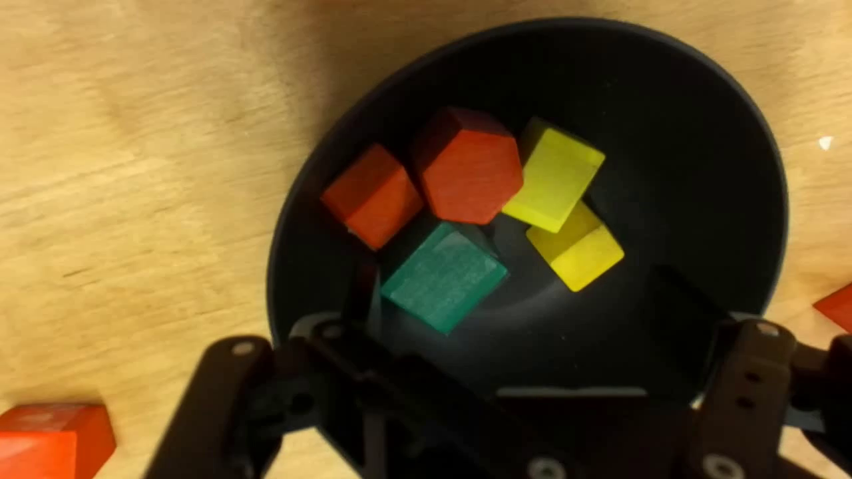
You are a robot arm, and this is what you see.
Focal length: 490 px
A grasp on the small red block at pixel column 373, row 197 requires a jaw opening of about 2.9 cm.
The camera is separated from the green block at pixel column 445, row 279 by 19.2 cm.
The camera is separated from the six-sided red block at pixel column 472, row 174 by 17.1 cm.
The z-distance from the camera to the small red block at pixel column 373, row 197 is 16.8 cm.
